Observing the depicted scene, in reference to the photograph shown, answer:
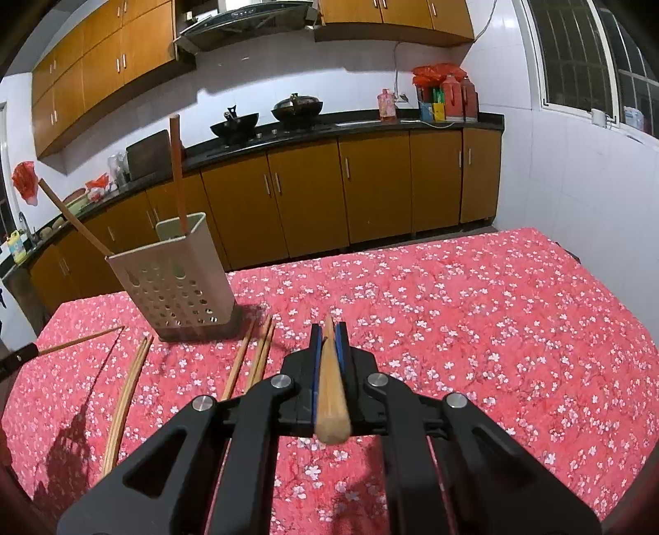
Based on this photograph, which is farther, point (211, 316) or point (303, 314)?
point (303, 314)

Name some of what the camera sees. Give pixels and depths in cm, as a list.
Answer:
- beige perforated plastic utensil holder (177, 280): 23.9 cm
- red floral tablecloth (474, 321): 26.4 cm

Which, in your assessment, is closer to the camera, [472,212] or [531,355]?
[531,355]

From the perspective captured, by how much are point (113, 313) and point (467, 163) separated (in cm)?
184.1

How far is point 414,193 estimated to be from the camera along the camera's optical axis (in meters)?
1.462

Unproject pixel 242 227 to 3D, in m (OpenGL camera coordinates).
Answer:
(-0.506, 0.232, -1.414)

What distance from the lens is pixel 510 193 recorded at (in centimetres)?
140.6

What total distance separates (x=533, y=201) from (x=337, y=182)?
128.3 centimetres

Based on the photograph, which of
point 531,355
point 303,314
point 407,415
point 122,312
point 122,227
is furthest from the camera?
point 122,227

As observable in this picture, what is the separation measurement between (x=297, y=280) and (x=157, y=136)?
1.937 meters

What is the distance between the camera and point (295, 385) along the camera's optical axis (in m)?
0.079

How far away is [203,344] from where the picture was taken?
287 millimetres

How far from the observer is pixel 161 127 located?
4.672 ft

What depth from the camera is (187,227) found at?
0.686 feet

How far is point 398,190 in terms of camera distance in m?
1.438

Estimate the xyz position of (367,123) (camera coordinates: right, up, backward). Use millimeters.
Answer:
(242, 919, -1428)

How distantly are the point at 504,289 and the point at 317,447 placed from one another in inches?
12.27

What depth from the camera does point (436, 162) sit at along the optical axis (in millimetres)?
1364
